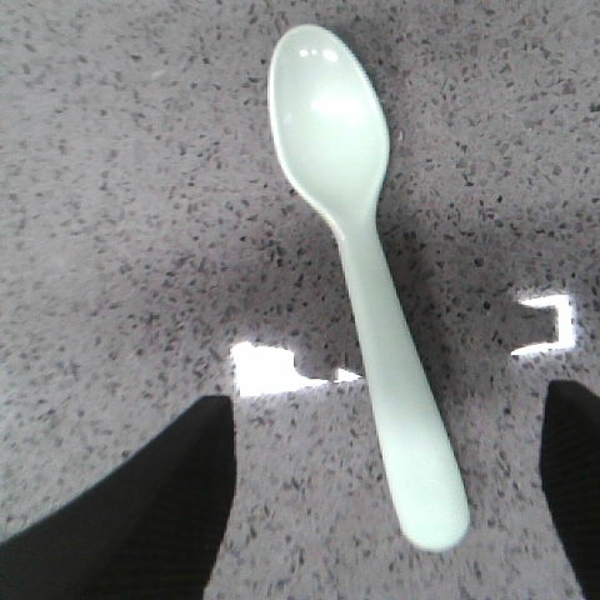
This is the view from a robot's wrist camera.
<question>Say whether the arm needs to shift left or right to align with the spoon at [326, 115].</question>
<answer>Left</answer>
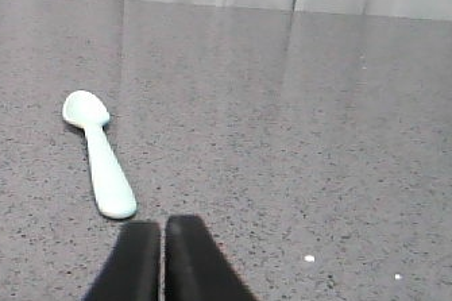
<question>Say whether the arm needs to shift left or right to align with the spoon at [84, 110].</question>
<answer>Left</answer>
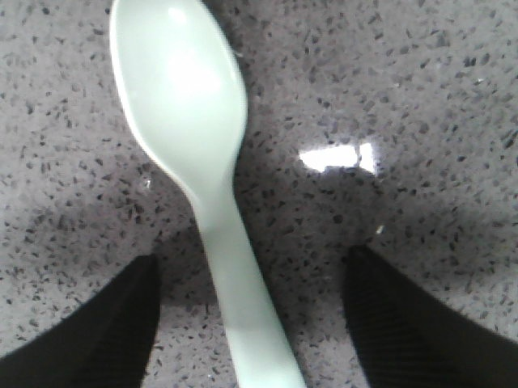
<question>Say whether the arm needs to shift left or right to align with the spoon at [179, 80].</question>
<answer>Left</answer>
